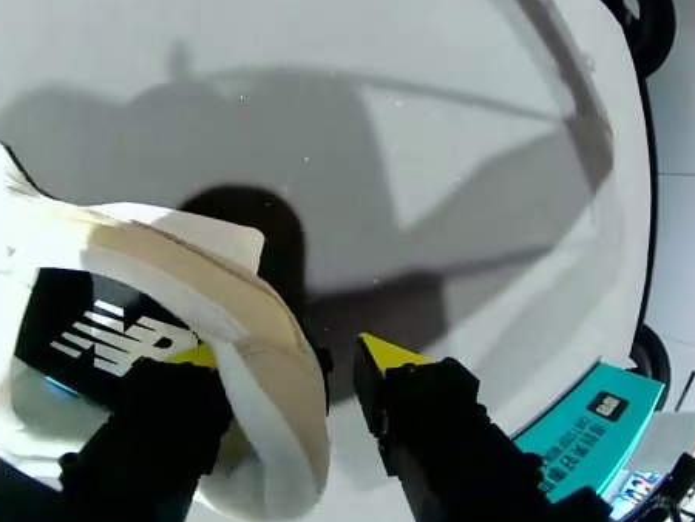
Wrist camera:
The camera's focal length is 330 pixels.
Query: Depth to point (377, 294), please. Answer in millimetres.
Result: 192 mm.
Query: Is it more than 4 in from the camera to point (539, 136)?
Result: Yep.
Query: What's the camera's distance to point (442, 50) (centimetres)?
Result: 18.3 cm.
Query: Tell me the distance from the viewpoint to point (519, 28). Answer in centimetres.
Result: 21.5 cm.
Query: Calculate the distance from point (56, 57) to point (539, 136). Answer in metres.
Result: 0.354 m.
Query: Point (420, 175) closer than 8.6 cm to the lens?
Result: Nope.
